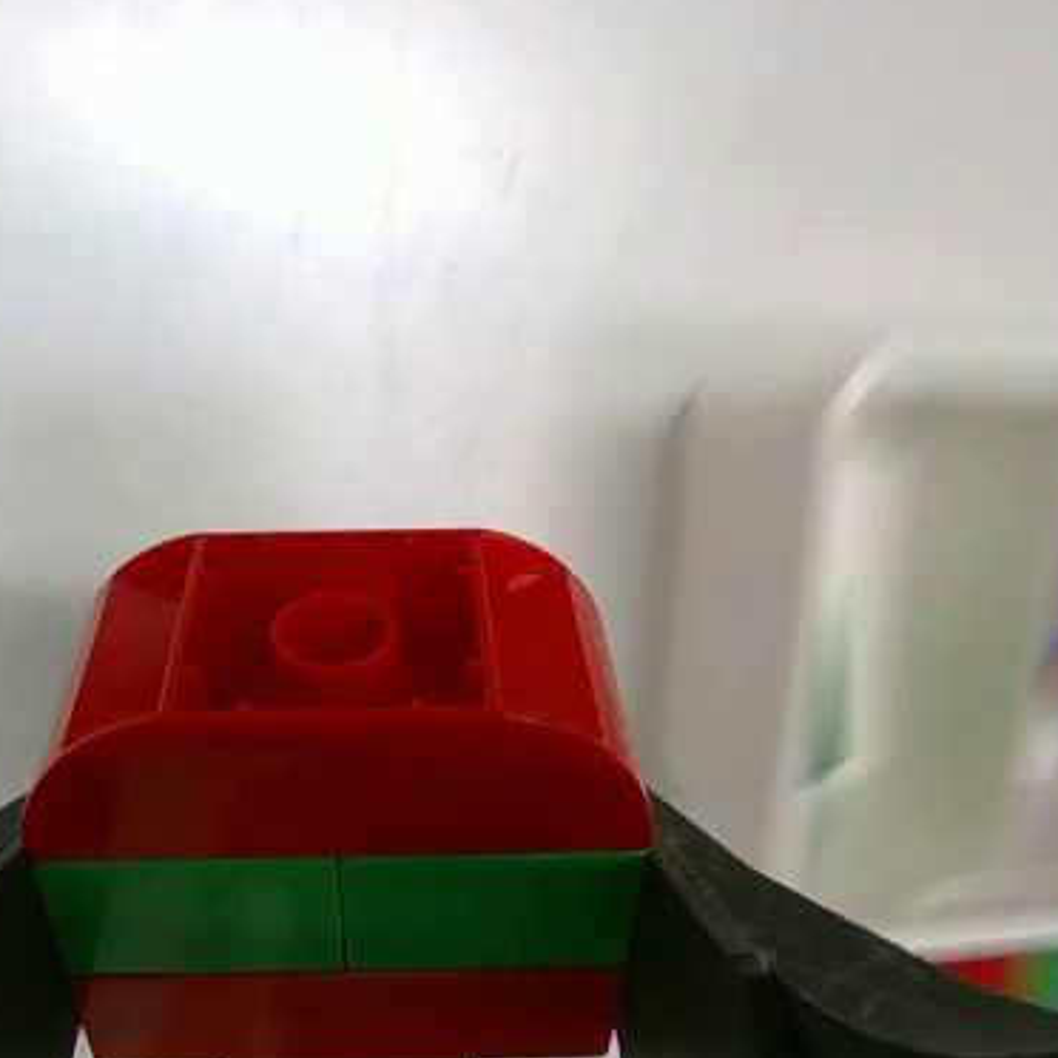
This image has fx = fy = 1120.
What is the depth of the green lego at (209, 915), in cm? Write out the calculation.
Actual span ≈ 3.2 cm
Endpoints: (49, 915), (339, 915)
Span in the image = 339 − 49 = 290 px
Depth = focal length × actual span / span in the image = 1120 × 3.2 / 290 = 12.4 cm
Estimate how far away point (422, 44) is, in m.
0.289
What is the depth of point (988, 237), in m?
0.344
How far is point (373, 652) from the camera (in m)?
0.120
